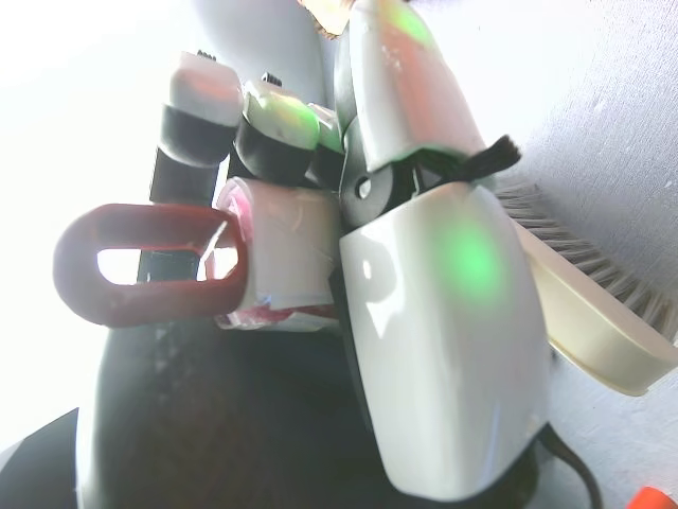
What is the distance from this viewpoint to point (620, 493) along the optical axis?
0.28 m

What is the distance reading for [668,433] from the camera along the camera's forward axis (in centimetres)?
21.4

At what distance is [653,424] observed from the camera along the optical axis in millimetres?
224

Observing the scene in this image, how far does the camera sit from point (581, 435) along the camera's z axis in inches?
11.60

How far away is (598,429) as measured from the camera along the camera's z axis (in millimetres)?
272

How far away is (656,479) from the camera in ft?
0.79

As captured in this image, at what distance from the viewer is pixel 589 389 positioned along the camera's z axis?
0.858 ft
